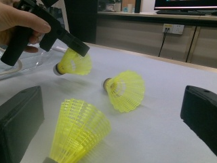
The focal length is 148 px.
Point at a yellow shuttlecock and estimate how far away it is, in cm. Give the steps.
Pixel: (74, 64)
Opposite edges: (61, 60), (92, 62)
Size in the image = sqrt((92 - 61)^2 + (62 - 60)^2) = 31 px
True size: about 6.3 cm
Depth = focal length * true size / size in the image = 148 * 6.3 / 31 = 30.1 cm
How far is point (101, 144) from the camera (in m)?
0.177
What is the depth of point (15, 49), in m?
0.250
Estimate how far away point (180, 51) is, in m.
1.353
